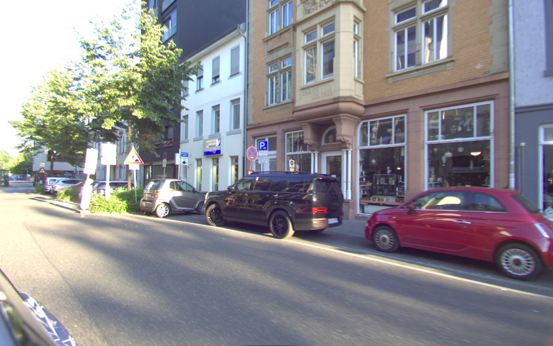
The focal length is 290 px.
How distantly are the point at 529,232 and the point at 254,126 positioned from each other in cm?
1290

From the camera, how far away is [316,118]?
11639mm

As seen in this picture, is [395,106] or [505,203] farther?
[395,106]

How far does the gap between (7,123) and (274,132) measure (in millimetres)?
30621

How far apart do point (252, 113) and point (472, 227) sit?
12.8 m

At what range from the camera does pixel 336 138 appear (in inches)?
490

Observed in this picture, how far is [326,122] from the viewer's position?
11999 mm

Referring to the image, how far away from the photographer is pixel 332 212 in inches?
288

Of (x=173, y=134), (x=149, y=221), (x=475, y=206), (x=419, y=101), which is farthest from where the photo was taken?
(x=173, y=134)

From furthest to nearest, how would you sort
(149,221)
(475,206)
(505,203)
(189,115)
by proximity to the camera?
(189,115) > (149,221) > (475,206) > (505,203)

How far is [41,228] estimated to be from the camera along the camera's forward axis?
8.44 metres

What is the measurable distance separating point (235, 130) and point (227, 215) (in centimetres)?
984

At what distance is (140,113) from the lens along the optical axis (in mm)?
14329

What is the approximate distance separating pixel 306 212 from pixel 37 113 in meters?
37.5

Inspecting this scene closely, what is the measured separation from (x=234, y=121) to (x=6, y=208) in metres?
12.8

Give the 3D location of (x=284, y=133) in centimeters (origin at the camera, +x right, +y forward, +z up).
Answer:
(60, 1453, 191)

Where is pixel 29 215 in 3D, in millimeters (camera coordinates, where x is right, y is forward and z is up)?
(-10032, 11861, -1756)

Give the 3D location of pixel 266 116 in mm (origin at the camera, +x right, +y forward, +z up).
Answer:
(-304, 15376, 2886)

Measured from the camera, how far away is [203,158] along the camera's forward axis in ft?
65.8

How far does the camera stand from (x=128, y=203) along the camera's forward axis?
13904mm

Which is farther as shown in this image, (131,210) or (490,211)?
(131,210)

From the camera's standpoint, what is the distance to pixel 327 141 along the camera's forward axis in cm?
1290

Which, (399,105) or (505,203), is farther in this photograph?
(399,105)
